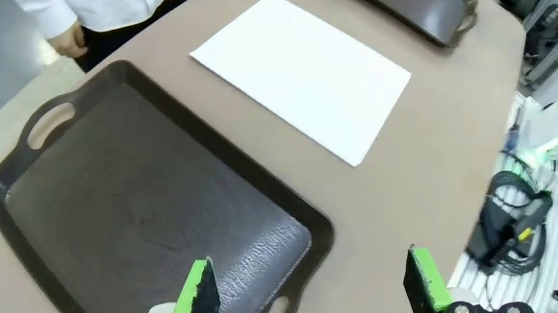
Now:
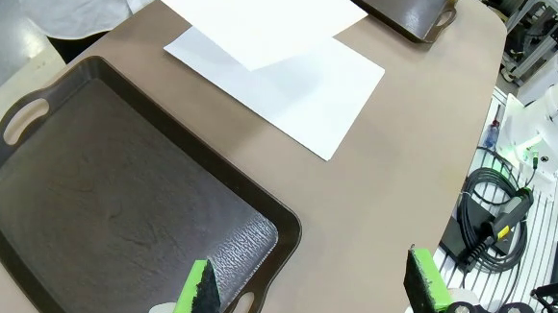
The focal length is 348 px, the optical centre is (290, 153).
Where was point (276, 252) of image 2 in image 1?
[309, 256]
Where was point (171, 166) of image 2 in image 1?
[202, 171]
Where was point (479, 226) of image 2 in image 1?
[501, 228]
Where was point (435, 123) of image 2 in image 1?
[460, 127]
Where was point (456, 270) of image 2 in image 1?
[479, 272]
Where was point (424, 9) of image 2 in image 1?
[446, 13]
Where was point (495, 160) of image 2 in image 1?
[517, 163]
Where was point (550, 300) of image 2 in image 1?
out of view
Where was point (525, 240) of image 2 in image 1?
[545, 242]
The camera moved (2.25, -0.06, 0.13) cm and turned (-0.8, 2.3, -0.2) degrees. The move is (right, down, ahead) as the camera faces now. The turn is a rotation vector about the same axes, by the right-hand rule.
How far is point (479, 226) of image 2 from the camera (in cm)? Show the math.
Match in image 1: (501, 228)
Lens distortion: too large to triangulate
Depth by eye ≈ 64.2 cm
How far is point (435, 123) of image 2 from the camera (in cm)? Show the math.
Match in image 1: (460, 127)
Lens distortion: too large to triangulate
Depth by eye ≈ 55.0 cm
